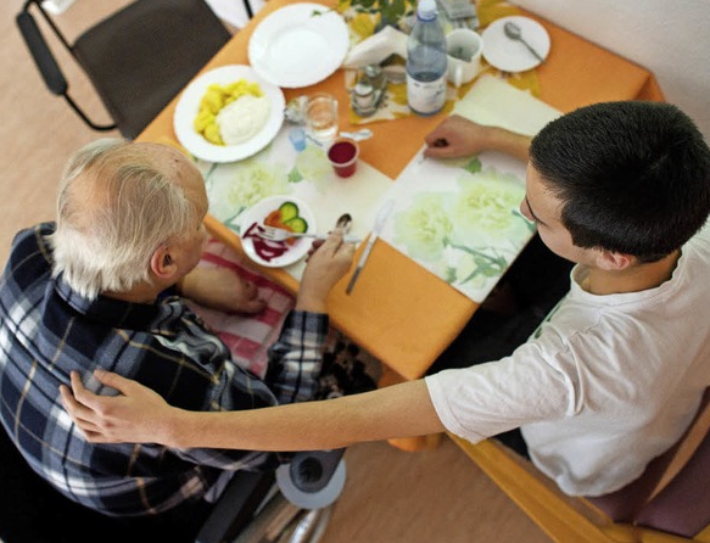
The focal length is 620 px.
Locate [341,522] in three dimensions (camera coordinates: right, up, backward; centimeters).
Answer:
(-4, -78, -195)

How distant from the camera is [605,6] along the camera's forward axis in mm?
1493

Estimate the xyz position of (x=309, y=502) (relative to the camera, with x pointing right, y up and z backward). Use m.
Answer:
(-0.11, -0.54, -1.48)

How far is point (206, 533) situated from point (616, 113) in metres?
1.00

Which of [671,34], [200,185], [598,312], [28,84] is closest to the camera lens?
[598,312]

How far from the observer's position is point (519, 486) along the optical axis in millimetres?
1141

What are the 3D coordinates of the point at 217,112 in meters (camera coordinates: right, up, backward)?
(-0.34, 0.40, -1.56)

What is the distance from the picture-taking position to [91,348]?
1083 millimetres

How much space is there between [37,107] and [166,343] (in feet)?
7.13

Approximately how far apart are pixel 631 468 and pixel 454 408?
0.46m

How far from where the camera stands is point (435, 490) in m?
1.96

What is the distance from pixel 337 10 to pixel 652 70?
0.83 metres

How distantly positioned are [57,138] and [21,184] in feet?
0.83

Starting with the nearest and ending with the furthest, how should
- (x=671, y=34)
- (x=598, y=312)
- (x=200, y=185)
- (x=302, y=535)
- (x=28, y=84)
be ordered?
(x=598, y=312) < (x=200, y=185) < (x=671, y=34) < (x=302, y=535) < (x=28, y=84)

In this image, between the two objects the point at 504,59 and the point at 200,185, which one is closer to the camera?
the point at 200,185

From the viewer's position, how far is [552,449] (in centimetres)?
128

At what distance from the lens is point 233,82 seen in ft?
5.25

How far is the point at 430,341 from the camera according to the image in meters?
1.26

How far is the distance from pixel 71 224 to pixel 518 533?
153cm

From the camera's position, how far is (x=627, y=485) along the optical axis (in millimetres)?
1312

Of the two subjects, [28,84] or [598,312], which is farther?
[28,84]

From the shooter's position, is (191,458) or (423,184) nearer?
(191,458)

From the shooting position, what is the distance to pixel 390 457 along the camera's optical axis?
6.61 ft
